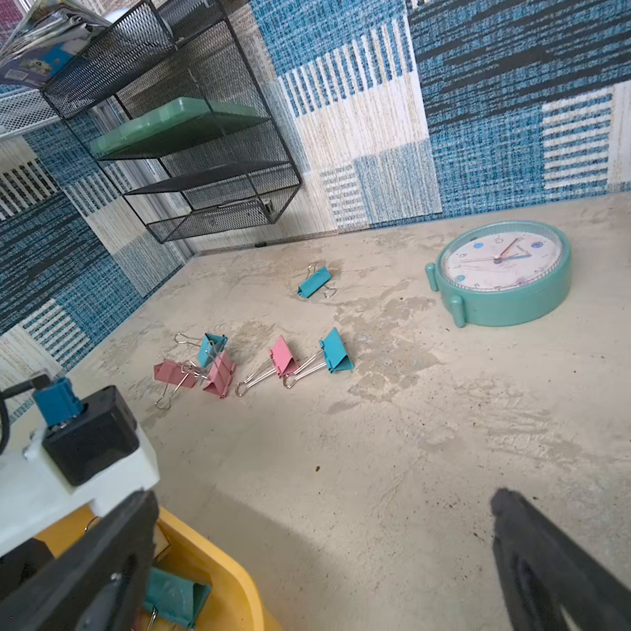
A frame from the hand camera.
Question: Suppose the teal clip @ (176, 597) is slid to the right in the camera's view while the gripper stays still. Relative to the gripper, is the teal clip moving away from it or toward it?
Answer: toward it

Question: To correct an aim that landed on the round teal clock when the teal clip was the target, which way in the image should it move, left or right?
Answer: left

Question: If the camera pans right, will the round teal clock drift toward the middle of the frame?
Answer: yes

